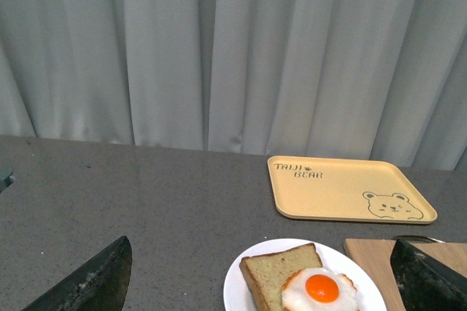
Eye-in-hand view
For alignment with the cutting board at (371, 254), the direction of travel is right.
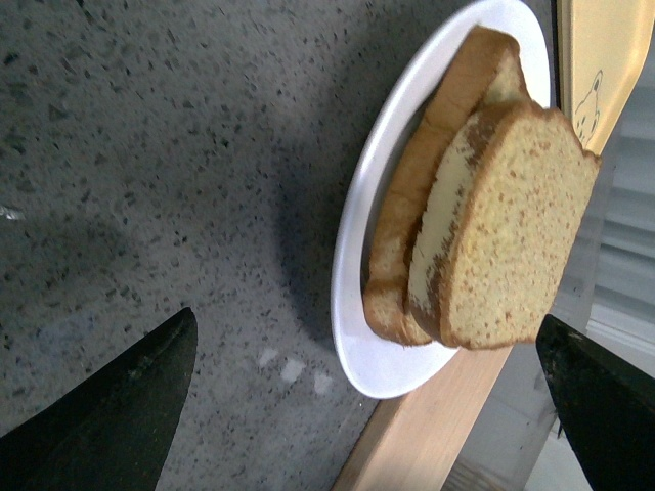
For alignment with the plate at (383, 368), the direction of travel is right.
